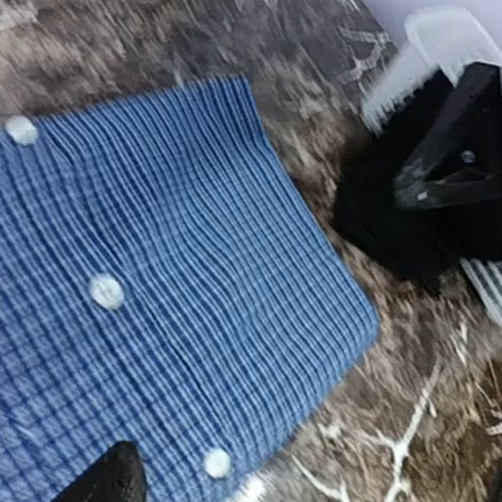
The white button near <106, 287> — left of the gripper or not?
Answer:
Yes.
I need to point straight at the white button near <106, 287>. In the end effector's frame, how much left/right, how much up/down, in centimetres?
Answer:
Left 9.3 centimetres, then down 3.8 centimetres.
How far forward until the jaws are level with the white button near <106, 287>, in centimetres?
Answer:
11.3 centimetres.
